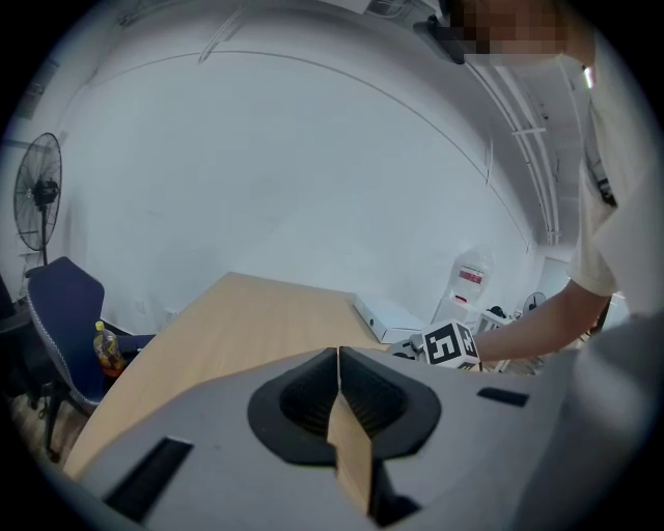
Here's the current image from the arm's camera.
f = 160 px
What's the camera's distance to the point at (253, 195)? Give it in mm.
690
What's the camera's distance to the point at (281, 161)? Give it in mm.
685
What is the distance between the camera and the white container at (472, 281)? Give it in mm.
1025
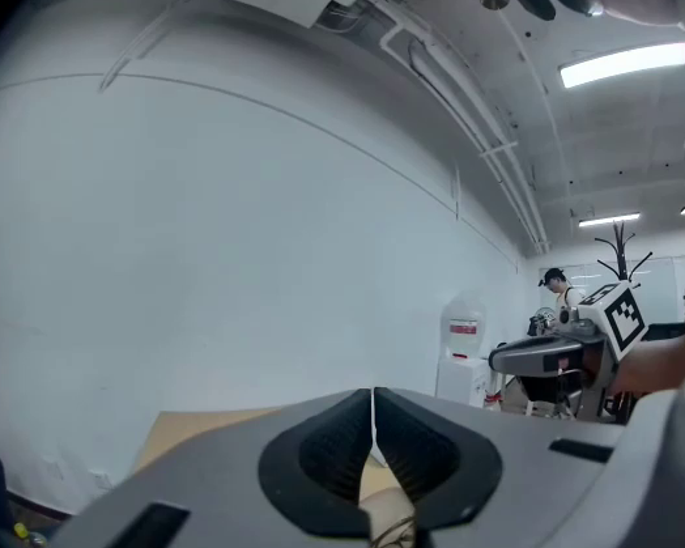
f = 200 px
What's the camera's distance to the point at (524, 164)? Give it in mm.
1674
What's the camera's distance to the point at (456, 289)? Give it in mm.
1521
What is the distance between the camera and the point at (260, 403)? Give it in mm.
690
